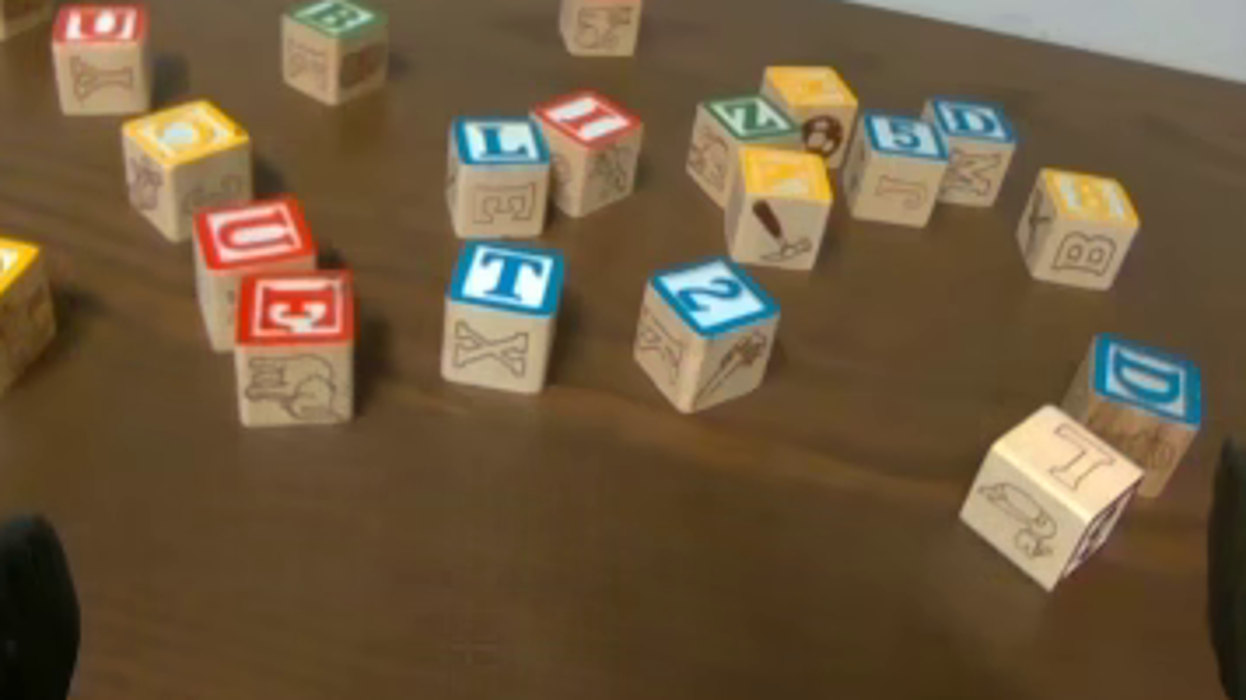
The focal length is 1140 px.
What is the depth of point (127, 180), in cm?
36.5
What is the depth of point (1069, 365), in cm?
37.4
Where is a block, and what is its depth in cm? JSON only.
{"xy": [1055, 481], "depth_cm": 28.6}
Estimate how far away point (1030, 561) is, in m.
0.296
